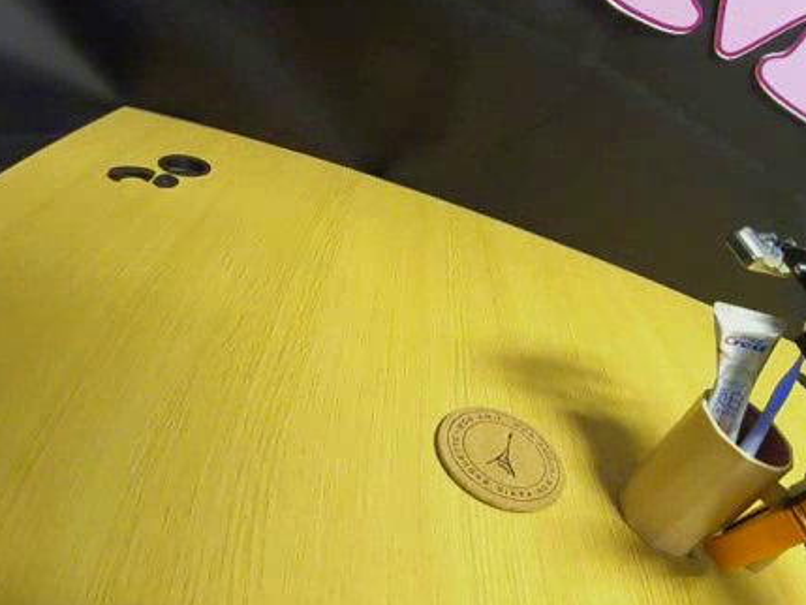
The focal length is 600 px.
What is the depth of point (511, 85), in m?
0.559
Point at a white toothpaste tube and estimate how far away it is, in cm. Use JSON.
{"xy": [741, 359], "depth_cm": 34.8}
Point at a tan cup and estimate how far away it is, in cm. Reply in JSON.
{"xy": [688, 487], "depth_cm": 34.8}
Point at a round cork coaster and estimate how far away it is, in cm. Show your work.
Location: (502, 457)
Endpoints: (437, 429), (561, 491)
Size in the image = sqrt((561 - 437)^2 + (491 - 429)^2) = 139 px
True size: about 9.2 cm
Distance = focal length * true size / size in the image = 600 * 9.2 / 139 = 39.7 cm
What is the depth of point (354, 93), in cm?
56.3
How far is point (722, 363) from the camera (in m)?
0.348
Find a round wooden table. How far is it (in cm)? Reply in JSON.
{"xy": [79, 465], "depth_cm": 23.9}
